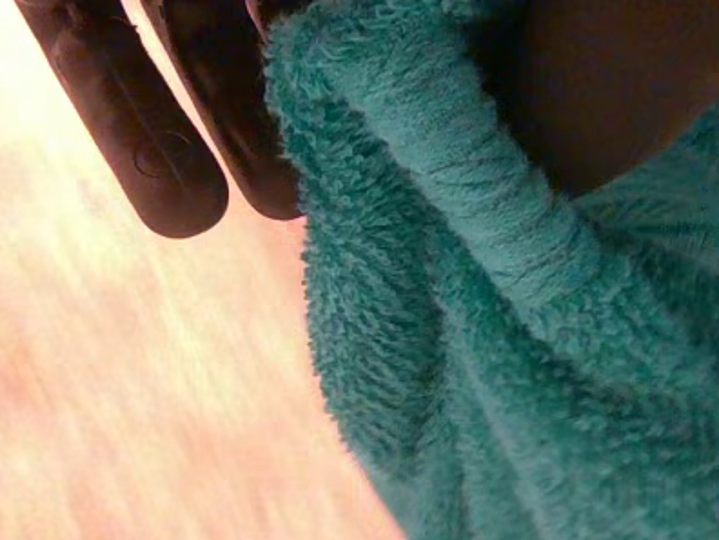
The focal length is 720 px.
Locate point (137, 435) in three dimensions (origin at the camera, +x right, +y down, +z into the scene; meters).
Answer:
(-0.175, 0.129, 0.571)

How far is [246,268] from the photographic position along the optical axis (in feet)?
1.981

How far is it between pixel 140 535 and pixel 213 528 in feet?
0.181

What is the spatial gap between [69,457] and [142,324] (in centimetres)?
11.3

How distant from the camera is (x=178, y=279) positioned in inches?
23.23

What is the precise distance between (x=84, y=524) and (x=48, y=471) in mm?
49

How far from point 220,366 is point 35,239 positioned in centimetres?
17.9

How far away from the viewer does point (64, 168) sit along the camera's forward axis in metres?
0.577

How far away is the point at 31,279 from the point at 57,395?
0.093 meters

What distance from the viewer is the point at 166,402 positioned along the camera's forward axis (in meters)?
0.579

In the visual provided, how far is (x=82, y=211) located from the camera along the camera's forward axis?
22.74 inches

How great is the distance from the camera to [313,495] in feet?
1.963

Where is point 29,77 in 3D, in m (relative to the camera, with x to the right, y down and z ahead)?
(-0.271, -0.159, 0.577)

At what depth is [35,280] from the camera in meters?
0.565

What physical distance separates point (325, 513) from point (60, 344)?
0.829ft

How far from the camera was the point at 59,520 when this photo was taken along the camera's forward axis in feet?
1.813

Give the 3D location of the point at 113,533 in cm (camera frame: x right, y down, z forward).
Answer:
(-18.9, 20.1, 56.1)

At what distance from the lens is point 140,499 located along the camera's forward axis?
568 millimetres
